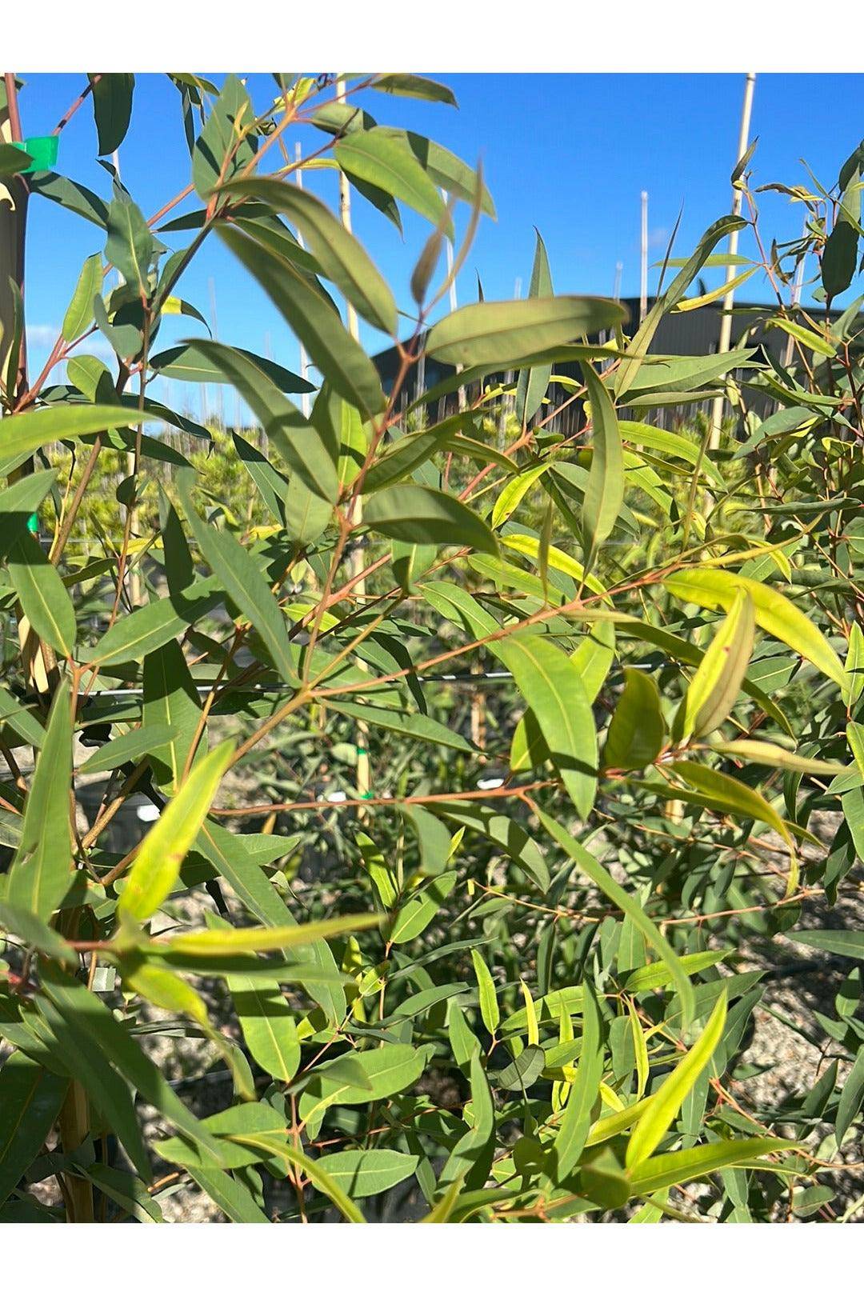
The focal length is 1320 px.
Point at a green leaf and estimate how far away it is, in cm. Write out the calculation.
Location: (258, 934)
Edge pixels: (144, 946), (374, 926)
Size in the image = sqrt((374 - 144)**2 + (946 - 926)**2) = 231 px
Physical size ~ 10.4 cm
Distance from the camera = focal length * physical size / size in the image = 1320 * 10.4 / 231 = 59.4 cm
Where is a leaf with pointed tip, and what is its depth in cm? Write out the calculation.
Location: (517, 328)
Edge pixels: (426, 344), (623, 310)
Size in the image = sqrt((623 - 426)**2 + (344 - 310)**2) = 200 px
Physical size ~ 9.6 cm
Distance from the camera = focal length * physical size / size in the image = 1320 * 9.6 / 200 = 63.4 cm
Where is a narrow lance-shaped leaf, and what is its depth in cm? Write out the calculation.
Location: (623, 906)
Edge pixels: (541, 810), (690, 1018)
Size in the image = sqrt((690 - 541)**2 + (1018 - 810)**2) = 256 px
Physical size ~ 12.9 cm
Distance from the camera = focal length * physical size / size in the image = 1320 * 12.9 / 256 = 66.5 cm
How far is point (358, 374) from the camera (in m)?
0.646
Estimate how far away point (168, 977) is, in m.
0.618
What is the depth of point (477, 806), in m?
0.704
